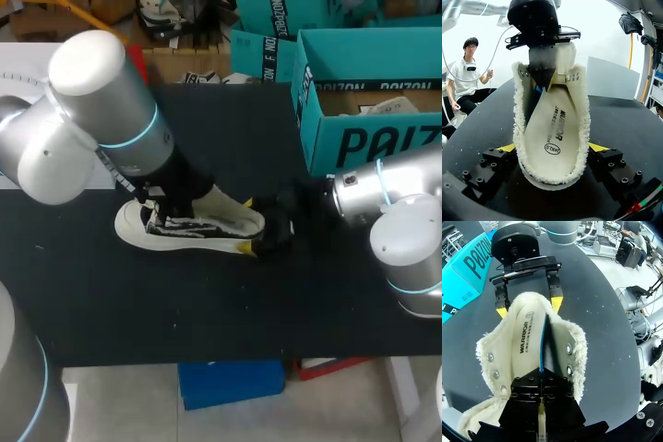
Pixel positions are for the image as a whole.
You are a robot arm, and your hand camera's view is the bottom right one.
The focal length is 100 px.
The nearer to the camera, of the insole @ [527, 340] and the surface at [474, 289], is the insole @ [527, 340].
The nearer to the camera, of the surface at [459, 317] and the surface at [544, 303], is the surface at [544, 303].
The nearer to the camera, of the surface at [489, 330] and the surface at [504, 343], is the surface at [504, 343].
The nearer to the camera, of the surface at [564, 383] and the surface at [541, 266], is the surface at [564, 383].
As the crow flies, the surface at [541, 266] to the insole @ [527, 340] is 12.2 centimeters.
